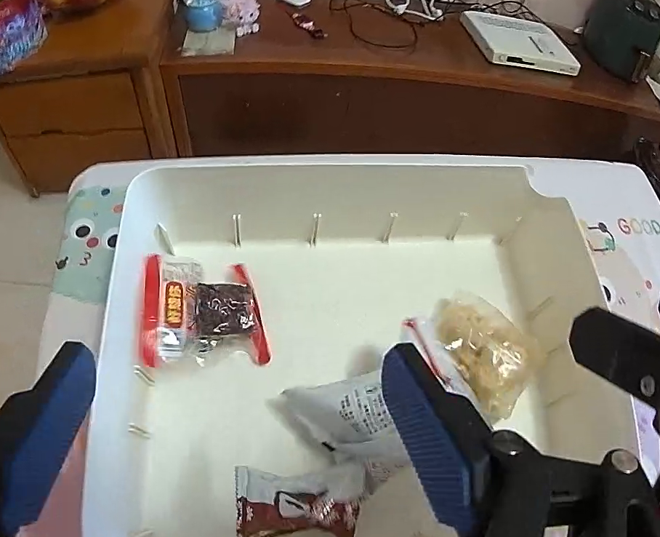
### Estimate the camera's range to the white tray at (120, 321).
23.4cm

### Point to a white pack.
(346, 412)

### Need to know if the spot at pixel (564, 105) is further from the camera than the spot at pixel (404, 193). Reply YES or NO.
YES

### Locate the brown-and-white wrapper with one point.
(295, 511)

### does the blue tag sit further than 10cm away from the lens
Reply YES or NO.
Blue tag not found

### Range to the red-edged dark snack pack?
29.5cm

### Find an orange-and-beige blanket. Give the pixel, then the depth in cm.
Orange-and-beige blanket not visible

